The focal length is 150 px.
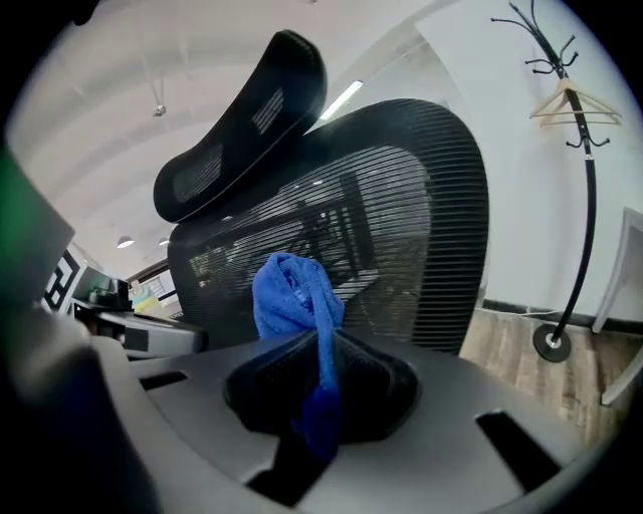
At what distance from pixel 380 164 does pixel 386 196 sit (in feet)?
0.09

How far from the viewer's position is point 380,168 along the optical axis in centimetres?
11.0

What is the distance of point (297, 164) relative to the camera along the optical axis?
13.6 centimetres

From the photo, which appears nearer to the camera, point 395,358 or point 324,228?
point 395,358

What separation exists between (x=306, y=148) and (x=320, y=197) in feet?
0.18

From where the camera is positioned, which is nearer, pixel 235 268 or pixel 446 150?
pixel 446 150

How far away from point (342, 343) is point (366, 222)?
0.09 meters

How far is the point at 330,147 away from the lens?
0.12 metres

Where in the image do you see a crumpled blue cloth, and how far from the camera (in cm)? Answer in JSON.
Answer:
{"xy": [292, 296], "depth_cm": 10.9}

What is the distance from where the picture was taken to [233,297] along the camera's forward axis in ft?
0.65

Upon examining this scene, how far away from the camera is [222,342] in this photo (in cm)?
22.5

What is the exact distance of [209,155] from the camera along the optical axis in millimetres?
178

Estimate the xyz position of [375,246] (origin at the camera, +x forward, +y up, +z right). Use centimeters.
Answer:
(12.0, 0.7, 4.1)

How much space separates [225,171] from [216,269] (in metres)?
0.14

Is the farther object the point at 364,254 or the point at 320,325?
the point at 364,254

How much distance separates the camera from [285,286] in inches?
4.36

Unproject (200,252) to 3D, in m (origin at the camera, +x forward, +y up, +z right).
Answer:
(0.220, 0.005, -0.215)

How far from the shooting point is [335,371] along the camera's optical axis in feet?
0.32
